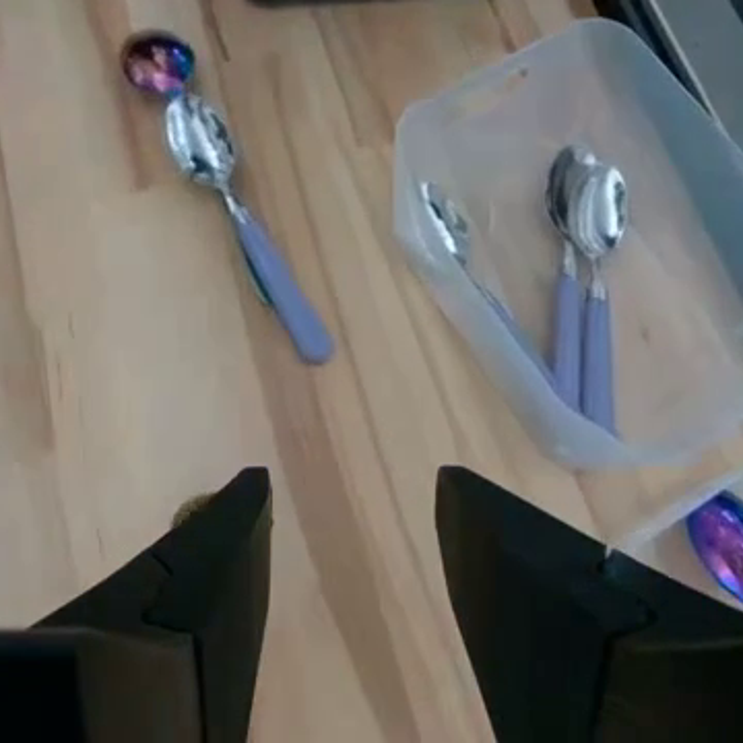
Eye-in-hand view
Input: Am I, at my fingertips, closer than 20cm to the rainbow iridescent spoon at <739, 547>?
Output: nope
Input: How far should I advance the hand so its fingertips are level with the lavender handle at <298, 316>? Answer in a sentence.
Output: The fingertips would draw level with the lavender handle at <298, 316> after a forward move of 25.0cm.
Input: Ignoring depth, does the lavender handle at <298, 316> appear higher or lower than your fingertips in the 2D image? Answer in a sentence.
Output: In the 2D image, the lavender handle at <298, 316> appears higher than the fingertips.
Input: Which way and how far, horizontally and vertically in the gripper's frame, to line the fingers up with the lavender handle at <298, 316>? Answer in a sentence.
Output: To center the lavender handle at <298, 316> on the tool axis, the gripper moves 1.2cm to the left and 4.1cm down.
